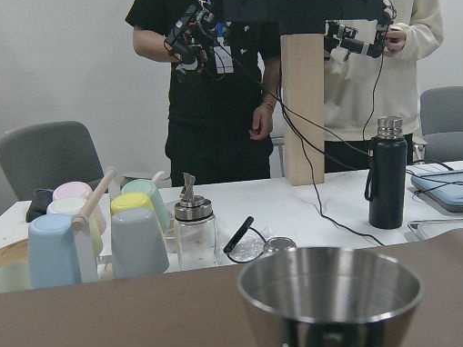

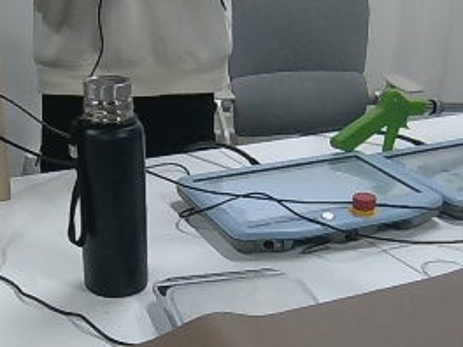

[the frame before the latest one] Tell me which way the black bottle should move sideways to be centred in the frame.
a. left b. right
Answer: a.
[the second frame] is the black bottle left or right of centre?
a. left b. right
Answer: a.
